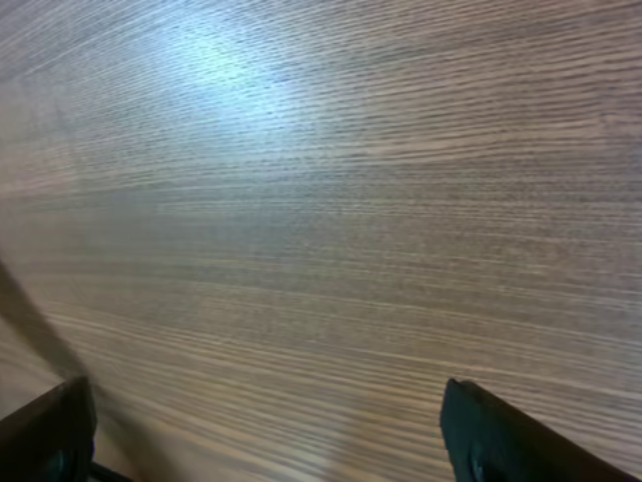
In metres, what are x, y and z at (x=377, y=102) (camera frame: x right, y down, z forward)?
(0.029, -0.072, 0.228)

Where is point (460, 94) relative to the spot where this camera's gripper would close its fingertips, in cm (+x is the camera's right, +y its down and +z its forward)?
(7.5, -10.4, 11.7)

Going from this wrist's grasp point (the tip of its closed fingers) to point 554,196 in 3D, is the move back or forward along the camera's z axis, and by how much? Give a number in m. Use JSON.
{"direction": "forward", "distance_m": 0.115}

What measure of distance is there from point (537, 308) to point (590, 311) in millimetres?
22

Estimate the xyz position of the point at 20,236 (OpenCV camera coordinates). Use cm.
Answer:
(-31.8, -0.5, 42.8)

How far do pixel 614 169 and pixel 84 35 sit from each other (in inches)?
13.24

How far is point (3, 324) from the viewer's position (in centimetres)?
51.8

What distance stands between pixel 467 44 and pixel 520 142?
2.00 inches

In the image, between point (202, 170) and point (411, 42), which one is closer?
point (411, 42)

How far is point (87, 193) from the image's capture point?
1.170ft

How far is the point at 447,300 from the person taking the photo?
249 mm

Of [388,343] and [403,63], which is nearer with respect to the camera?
[403,63]

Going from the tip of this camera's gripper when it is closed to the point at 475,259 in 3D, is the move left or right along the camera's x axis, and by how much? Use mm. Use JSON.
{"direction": "right", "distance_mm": 89}

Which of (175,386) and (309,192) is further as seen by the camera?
(175,386)

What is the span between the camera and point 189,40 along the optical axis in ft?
0.865

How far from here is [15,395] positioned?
0.576 meters

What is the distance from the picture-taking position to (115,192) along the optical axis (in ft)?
1.113

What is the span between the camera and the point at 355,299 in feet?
0.902

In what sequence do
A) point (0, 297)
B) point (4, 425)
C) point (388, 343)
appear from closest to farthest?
point (4, 425)
point (388, 343)
point (0, 297)

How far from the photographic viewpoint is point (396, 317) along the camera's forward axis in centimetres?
26.7

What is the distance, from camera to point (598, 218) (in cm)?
20.5

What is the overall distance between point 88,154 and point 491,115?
30.0 cm

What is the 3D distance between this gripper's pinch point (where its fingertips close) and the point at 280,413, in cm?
26.6

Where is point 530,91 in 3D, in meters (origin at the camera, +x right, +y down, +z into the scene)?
(0.091, -0.066, 0.199)

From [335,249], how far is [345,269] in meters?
0.014

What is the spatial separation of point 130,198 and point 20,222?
0.181 m

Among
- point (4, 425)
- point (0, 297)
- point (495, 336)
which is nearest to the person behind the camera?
point (4, 425)
